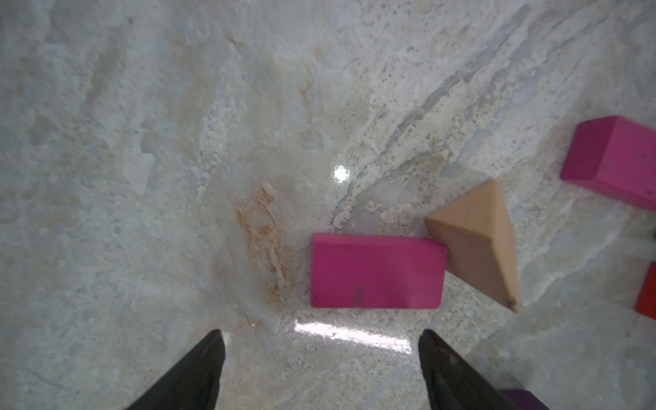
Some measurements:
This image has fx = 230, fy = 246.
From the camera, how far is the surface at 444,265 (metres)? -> About 0.102 m.
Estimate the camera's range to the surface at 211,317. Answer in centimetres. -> About 11.0 cm.
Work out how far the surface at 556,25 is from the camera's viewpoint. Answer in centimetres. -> About 11.0 cm.
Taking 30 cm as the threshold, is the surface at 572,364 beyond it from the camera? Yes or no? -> No.
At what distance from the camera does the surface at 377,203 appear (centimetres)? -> About 11.1 cm.
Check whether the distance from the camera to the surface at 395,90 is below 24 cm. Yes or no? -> Yes.
